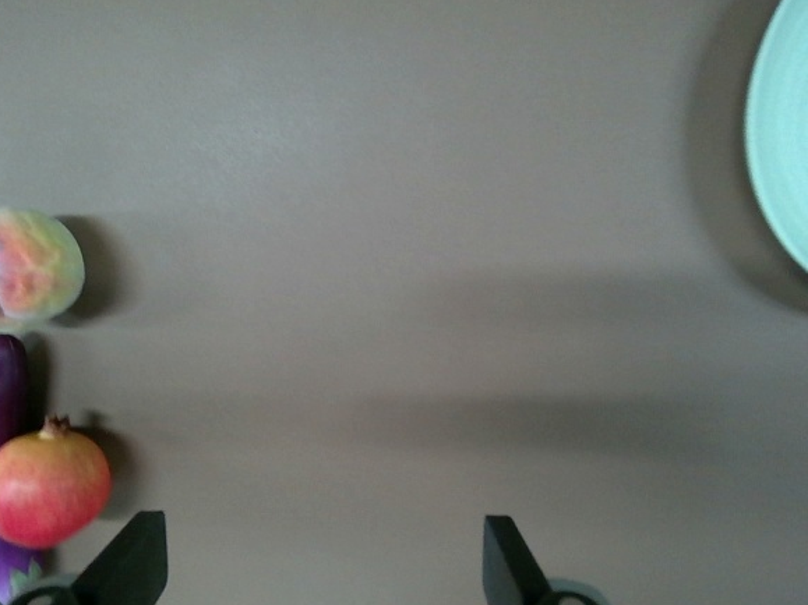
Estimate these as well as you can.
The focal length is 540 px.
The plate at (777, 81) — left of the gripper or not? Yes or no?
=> no
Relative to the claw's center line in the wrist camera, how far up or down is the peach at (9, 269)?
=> 78 mm up
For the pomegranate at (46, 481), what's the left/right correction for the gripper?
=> 191 mm left
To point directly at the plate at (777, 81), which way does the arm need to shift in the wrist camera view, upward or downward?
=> up
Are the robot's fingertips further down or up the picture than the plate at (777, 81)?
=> down
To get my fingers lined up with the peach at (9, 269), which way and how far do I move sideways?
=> 193 mm left
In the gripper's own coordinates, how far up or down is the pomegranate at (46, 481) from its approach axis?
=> 57 mm down
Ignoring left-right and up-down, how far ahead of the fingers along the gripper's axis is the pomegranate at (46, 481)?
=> 174 mm
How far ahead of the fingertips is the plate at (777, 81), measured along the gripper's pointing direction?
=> 133 mm
